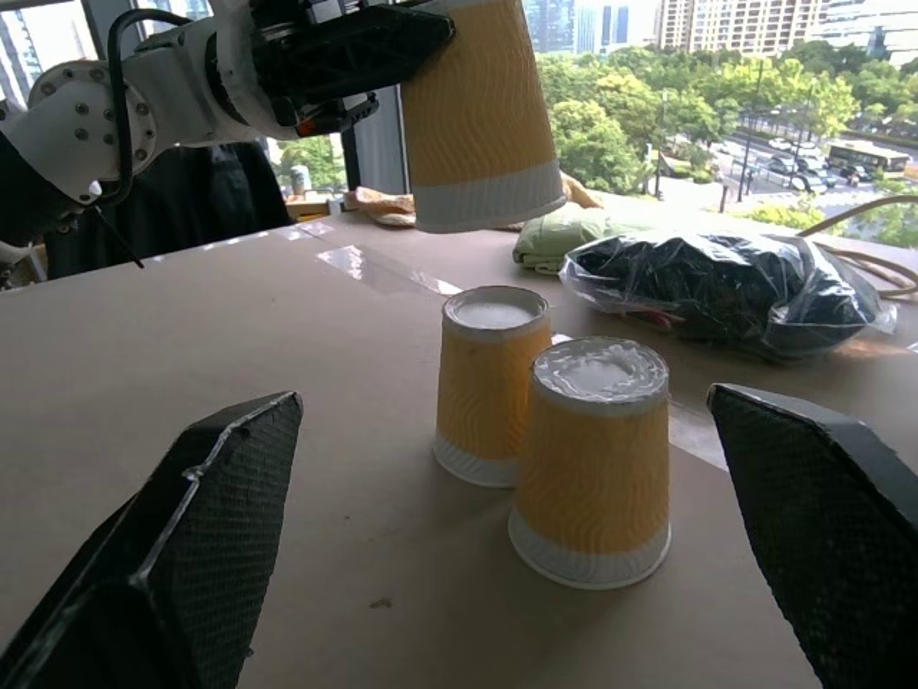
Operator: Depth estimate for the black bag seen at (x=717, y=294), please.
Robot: 0.372m.
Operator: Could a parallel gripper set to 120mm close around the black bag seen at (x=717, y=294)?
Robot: Yes.
